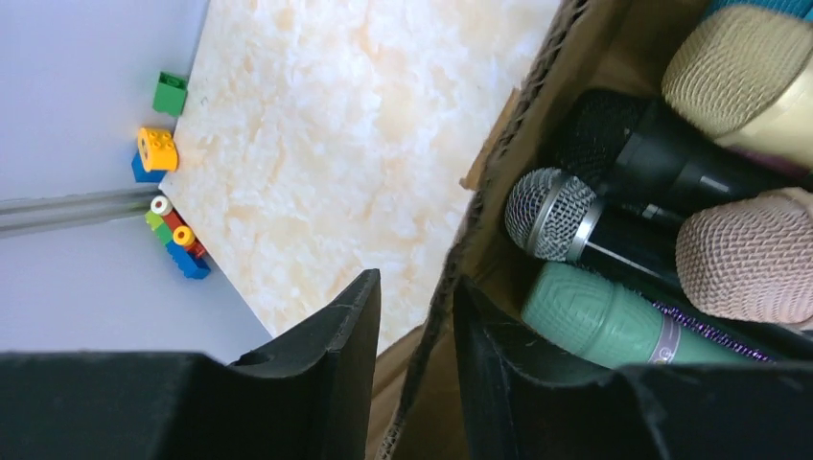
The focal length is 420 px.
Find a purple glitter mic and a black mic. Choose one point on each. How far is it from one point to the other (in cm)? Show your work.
Purple glitter mic: at (704, 330), depth ≈ 19.1 cm
Black mic: at (625, 143), depth ≈ 18.4 cm
Offset across the image ≈ 9.5 cm
Depth offset = 19.1 - 18.4 = 0.7 cm
Total distance = √(offset across the image² + depth offset²) = √(9.5² + 0.7²) = 9.5 cm
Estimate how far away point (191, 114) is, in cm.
52.9
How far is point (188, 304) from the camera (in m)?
0.570
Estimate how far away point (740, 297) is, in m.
0.143
